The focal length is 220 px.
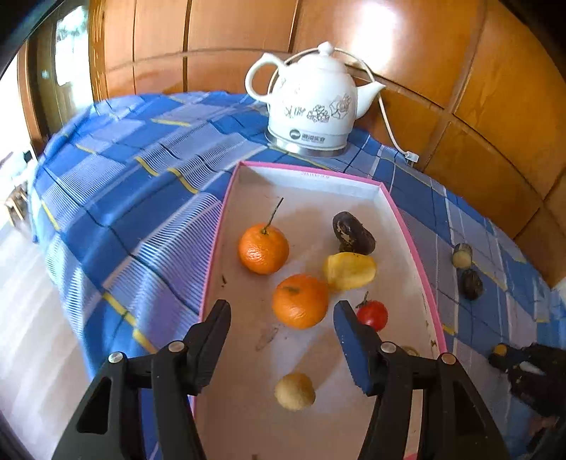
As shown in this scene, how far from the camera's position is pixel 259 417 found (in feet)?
0.37

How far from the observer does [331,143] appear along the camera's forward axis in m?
0.32

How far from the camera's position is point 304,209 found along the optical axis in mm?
242

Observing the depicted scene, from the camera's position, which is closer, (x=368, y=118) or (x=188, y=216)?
(x=188, y=216)

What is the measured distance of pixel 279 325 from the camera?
15.9 centimetres

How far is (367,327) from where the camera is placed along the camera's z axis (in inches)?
3.44

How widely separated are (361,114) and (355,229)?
0.840 ft

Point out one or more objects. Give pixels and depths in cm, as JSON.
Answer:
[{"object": "dark fruit", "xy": [353, 234], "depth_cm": 18.3}, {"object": "red fruit", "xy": [371, 314], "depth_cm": 14.8}, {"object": "white kettle", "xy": [310, 102], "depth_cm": 26.6}, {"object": "small tan ball", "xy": [294, 391], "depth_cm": 10.9}]

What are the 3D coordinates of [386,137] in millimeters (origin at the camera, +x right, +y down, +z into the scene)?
(245, -255, 419)

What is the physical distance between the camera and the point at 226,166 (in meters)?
0.28

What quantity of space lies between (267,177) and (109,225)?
18.9cm

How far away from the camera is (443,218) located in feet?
0.99

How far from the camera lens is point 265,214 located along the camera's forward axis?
229 mm

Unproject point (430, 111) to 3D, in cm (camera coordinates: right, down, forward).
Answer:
(32.5, -29.6, 32.1)

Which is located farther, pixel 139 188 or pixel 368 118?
pixel 368 118

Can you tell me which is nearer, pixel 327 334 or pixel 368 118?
pixel 327 334

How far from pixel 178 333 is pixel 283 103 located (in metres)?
0.33

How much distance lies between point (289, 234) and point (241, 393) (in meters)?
0.15
